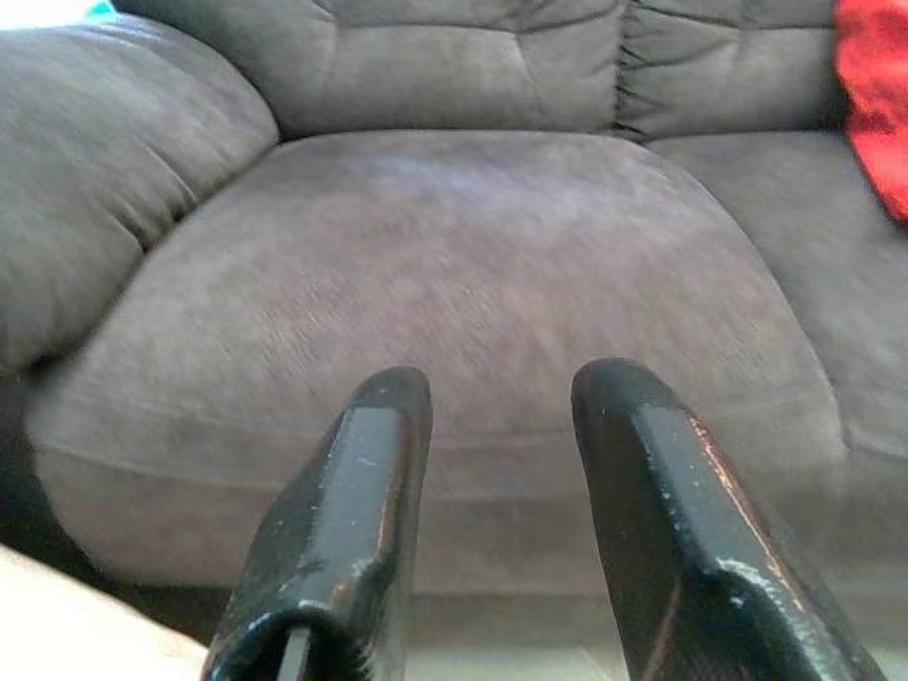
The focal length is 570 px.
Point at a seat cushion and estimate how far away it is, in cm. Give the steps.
Position in the image: (493, 261)
Edge pixels: (63, 362), (817, 362)
Size in the image = 817 − 63 = 754 px
Real size ≈ 48.1 cm
Distance = focal length × real size ÷ size in the image = 570 × 48.1 ÷ 754 = 36.4 cm
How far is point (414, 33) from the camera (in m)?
0.696
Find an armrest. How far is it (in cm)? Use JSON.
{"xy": [128, 119], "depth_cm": 45.5}
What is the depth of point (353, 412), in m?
0.075
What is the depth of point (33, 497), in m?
0.375
